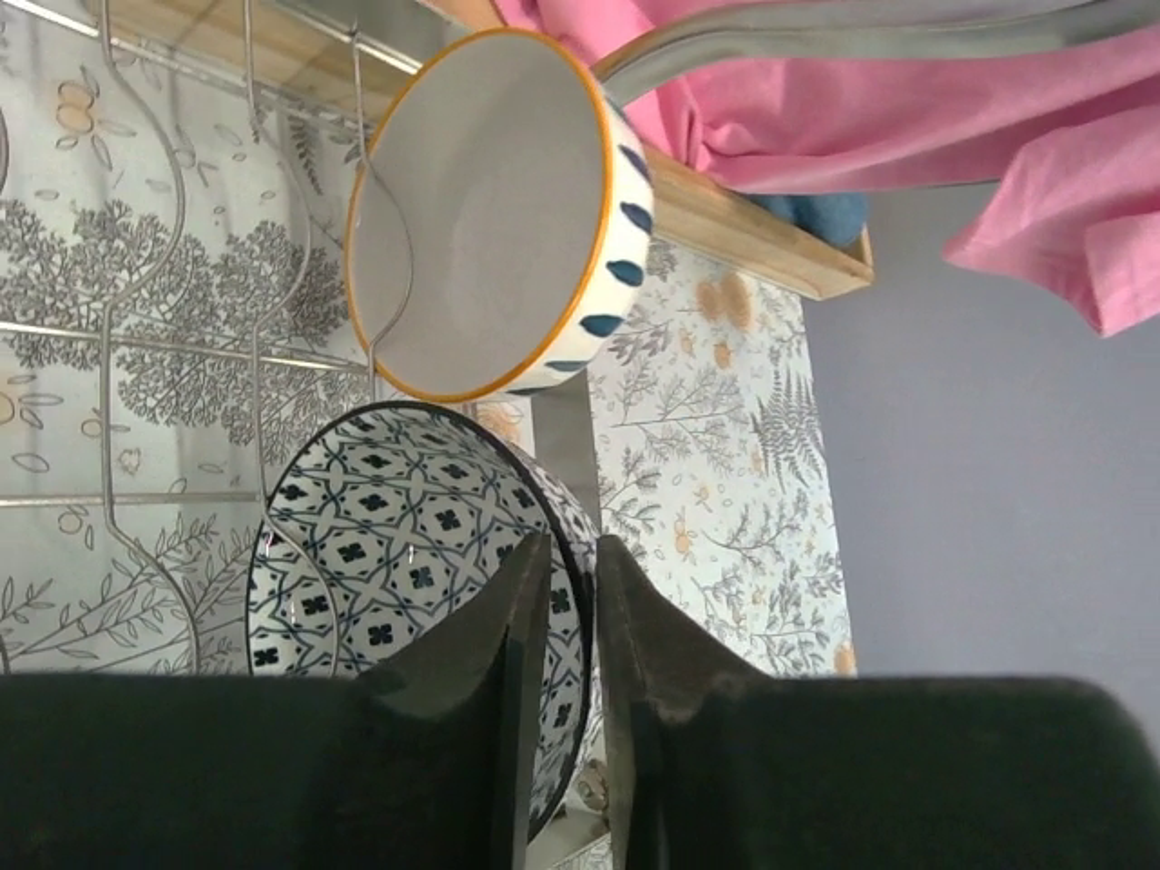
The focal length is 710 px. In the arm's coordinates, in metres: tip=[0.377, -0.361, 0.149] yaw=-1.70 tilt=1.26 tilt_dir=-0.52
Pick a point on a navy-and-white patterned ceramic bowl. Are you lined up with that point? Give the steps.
Navy-and-white patterned ceramic bowl: at (408, 502)
Going straight down, the gripper lands at: (567, 531)
Gap right in the picture ≈ 0.007 m (measured parallel to the ground, though from here the point appears left of the landing spot)
Gap up in the picture ≈ 0.012 m
Picture right, in the arm's axes = (cos(yaw), sin(yaw)) = (cos(-1.70), sin(-1.70)) = (-0.129, -0.992)
Picture up, in the arm's axes = (-sin(yaw), cos(yaw)) = (0.992, -0.129)
Move = gap right · picture right + gap up · picture up = 0.007 · (-0.129, -0.992) + 0.012 · (0.992, -0.129) = (0.011, -0.008) m
Target = tip + move = (0.377, -0.361) + (0.011, -0.008) = (0.388, -0.369) m
Length of the move = √(0.011² + (-0.008)²) = 0.014 m
Lined up (within 0.02 m)? 0.014 < 0.02, so yes
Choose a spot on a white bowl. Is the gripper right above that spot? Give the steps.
White bowl: at (513, 171)
Going straight down, the gripper lands at: (567, 531)
Gap right in the picture ≈ 0.023 m (measured parallel to the ground, though from here the point appears left of the landing spot)
Gap up in the picture ≈ 0.115 m
Picture right, in the arm's axes = (cos(yaw), sin(yaw)) = (cos(-1.70), sin(-1.70)) = (-0.129, -0.992)
Picture up, in the arm's axes = (-sin(yaw), cos(yaw)) = (0.992, -0.129)
Move = gap right · picture right + gap up · picture up = 0.023 · (-0.129, -0.992) + 0.115 · (0.992, -0.129) = (0.111, -0.038) m
Target = tip + move = (0.377, -0.361) + (0.111, -0.038) = (0.488, -0.399) m
Length of the move = √(0.111² + (-0.038)²) = 0.117 m
Lined up (within 0.02 m)? 0.117 ≥ 0.02, so no
